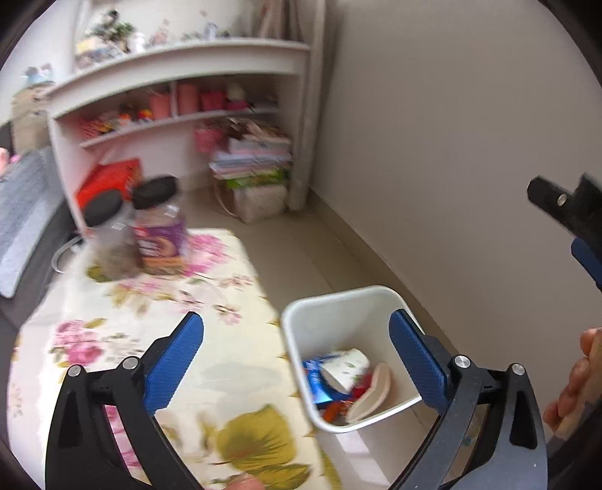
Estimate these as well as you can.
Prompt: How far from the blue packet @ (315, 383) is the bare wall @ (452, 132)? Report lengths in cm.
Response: They're about 65.6 cm apart.

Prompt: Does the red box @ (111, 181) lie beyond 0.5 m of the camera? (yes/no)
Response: yes

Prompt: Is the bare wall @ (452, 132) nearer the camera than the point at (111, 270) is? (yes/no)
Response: no

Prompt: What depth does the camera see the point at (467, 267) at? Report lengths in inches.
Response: It's 18.1 in away.

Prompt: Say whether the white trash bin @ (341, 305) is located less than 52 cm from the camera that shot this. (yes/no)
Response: yes

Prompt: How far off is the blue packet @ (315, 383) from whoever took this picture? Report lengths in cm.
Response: 42.9 cm.

